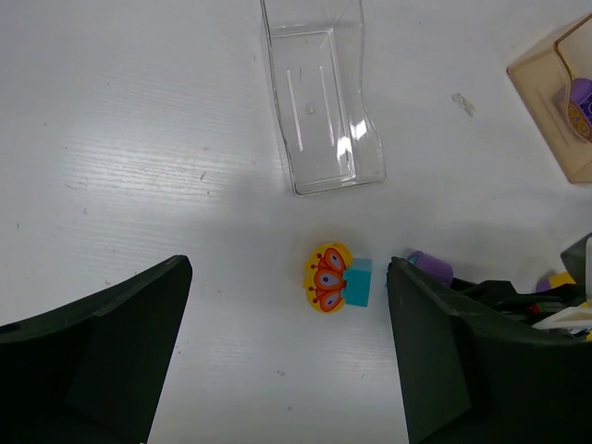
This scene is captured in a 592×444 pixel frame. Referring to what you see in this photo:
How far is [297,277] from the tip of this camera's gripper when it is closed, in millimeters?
218

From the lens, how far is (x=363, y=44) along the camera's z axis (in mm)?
354

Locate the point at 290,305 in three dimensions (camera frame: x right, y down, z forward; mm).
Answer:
(-5, 81, 366)

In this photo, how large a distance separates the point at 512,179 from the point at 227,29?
33.4cm

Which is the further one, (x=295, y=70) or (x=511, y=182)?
(x=511, y=182)

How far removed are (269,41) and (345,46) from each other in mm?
74

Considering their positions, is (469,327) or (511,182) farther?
(511,182)

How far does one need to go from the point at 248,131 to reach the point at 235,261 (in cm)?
12.4

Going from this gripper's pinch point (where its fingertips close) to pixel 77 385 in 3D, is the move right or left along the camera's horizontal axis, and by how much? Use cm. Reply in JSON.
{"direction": "left", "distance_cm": 4.2}

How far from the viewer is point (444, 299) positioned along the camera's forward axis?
9.6 centimetres

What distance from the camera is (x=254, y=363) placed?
0.37m

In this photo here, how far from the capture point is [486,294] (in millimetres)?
222

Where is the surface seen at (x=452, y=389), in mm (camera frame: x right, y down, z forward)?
(35, 36, 80)

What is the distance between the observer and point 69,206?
32.4 centimetres

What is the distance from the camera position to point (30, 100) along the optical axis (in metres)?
0.31

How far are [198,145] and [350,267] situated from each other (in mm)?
179

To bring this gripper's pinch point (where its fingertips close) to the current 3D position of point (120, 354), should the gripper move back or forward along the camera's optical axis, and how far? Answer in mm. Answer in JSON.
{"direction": "back", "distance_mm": 53}

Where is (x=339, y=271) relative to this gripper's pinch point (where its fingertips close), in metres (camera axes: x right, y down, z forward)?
(0.046, 0.025, 0.180)

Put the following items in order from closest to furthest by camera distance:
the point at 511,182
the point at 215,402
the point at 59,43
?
the point at 59,43, the point at 215,402, the point at 511,182

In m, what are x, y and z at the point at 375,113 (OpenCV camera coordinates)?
(0.079, -0.112, 0.363)

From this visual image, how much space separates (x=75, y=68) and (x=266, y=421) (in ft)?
1.25

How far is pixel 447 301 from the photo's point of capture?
3.71 inches

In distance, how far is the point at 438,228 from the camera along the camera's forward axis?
1.265 ft

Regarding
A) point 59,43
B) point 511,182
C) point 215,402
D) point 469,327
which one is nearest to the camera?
point 469,327

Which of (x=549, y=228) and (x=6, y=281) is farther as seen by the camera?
(x=549, y=228)

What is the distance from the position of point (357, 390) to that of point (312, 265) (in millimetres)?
158

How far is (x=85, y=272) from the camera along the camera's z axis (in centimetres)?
33.1
